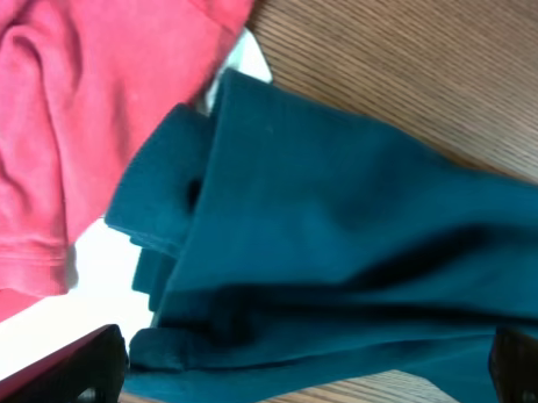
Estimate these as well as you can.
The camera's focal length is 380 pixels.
Prompt: Facing the lens head-on, would the red garment @ (x=66, y=71) be off to your left or right?
Response: Right

Prompt: Should a rope on the red garment @ (x=66, y=71) be pulled rightwards to centre it in the frame?
Response: Yes

